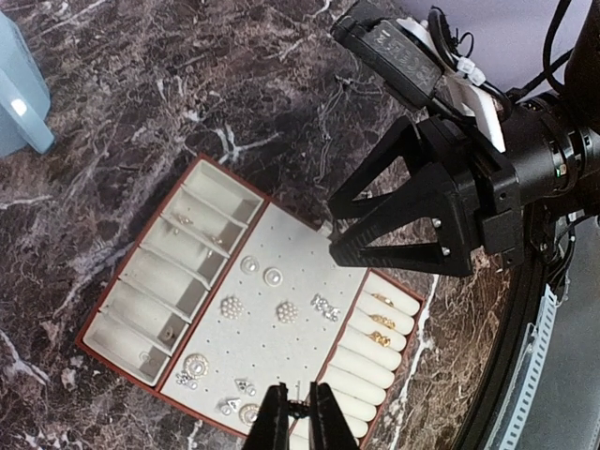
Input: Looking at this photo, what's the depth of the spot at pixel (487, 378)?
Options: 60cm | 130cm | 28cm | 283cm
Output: 28cm
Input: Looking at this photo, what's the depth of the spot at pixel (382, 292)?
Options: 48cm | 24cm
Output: 24cm
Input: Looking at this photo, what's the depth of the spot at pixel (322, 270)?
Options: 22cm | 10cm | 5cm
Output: 22cm
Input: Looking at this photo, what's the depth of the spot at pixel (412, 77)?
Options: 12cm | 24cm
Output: 12cm
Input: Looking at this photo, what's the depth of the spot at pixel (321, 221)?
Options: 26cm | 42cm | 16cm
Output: 26cm
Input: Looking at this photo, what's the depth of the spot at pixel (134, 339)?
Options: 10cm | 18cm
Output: 18cm
